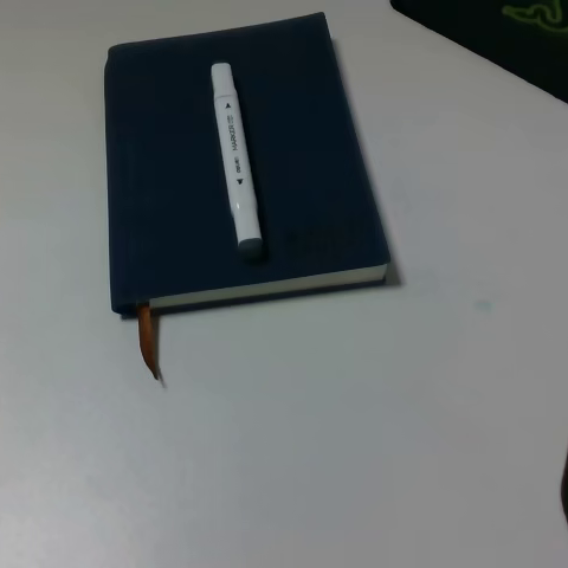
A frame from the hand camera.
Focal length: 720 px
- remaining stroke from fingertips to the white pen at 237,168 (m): 0.31
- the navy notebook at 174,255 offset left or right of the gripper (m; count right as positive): -0.04
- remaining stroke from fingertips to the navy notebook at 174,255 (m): 0.28
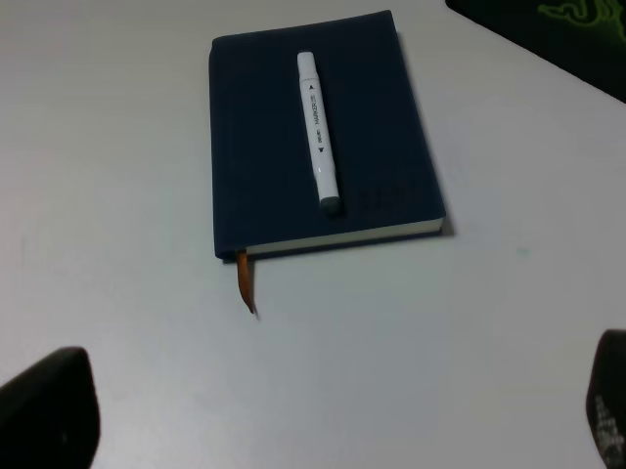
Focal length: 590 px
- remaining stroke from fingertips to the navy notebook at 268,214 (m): 0.27
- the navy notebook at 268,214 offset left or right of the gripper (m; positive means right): -0.04
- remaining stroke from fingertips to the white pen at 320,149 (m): 0.30
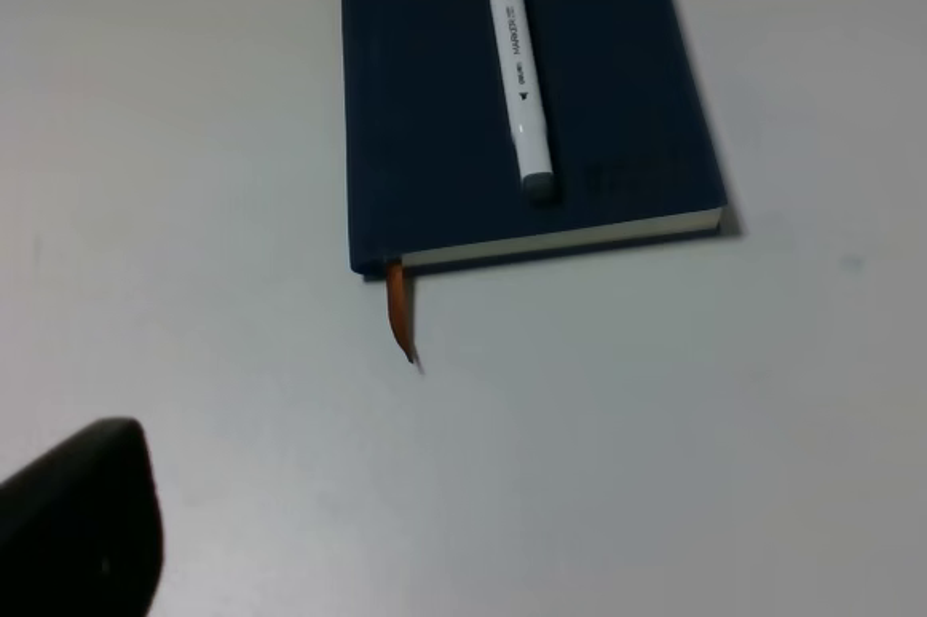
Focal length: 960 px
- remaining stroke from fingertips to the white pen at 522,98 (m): 0.30
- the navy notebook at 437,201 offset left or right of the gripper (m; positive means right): -0.04
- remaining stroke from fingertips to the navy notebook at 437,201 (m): 0.27
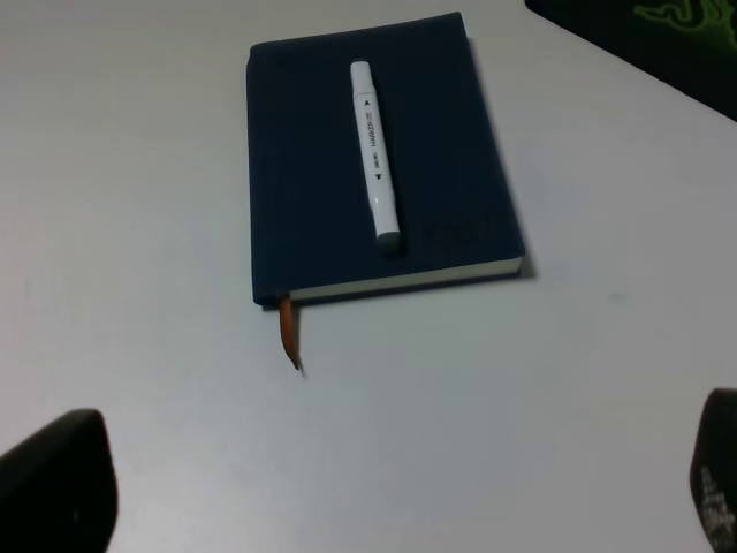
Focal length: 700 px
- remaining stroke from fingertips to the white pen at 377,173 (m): 0.30
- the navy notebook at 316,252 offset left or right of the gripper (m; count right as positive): -0.04
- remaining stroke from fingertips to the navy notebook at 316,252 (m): 0.27
